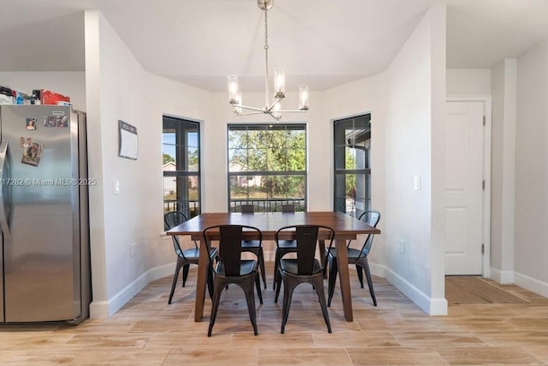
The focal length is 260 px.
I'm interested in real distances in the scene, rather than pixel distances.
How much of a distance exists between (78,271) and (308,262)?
1886mm

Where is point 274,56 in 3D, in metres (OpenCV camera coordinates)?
(0.00, -1.39, 2.83)

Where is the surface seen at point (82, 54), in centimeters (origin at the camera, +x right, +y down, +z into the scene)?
(-205, -137, 269)

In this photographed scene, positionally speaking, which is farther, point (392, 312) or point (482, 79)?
point (482, 79)

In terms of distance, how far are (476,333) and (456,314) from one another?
0.28 m

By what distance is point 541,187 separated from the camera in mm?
2660

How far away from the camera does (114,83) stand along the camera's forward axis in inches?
92.4

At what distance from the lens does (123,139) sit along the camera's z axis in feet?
8.04

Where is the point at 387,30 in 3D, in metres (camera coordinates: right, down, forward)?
(1.08, -1.45, 2.47)

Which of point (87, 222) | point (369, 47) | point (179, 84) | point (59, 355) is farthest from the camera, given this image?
point (179, 84)

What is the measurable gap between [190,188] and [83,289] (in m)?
1.74

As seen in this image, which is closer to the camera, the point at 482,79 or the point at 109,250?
the point at 109,250

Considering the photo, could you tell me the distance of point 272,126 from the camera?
12.4ft

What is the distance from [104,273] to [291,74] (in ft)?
9.31

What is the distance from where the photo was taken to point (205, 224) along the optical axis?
2301 millimetres

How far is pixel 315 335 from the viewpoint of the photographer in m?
1.96

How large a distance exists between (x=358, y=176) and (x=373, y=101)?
3.22ft

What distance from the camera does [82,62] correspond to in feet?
9.26

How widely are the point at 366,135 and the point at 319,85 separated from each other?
36.4 inches

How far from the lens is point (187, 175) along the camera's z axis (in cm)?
356

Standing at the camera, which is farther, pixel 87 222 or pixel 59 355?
pixel 87 222

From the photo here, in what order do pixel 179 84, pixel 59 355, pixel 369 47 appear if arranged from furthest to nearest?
1. pixel 179 84
2. pixel 369 47
3. pixel 59 355

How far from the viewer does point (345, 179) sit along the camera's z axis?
12.1 feet
